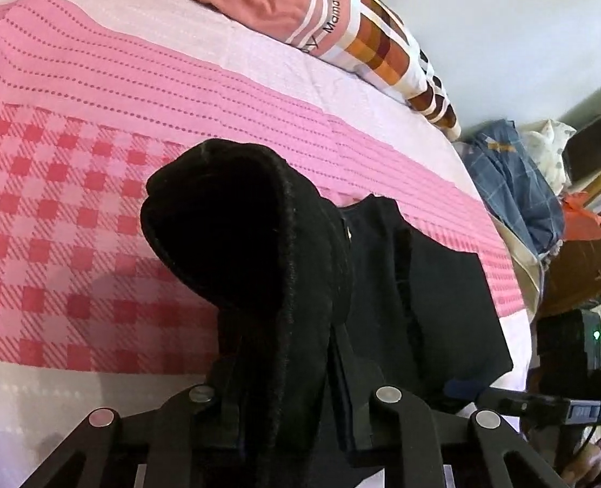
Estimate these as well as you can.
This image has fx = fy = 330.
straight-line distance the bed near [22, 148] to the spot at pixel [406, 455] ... 0.23 m.
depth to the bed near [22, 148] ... 0.14 m.
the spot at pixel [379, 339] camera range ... 0.25 m.
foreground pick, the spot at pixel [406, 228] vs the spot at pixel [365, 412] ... The spot at pixel [365, 412].
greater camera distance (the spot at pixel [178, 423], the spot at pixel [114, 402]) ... The spot at pixel [114, 402].
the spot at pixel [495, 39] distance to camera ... 0.66 m.
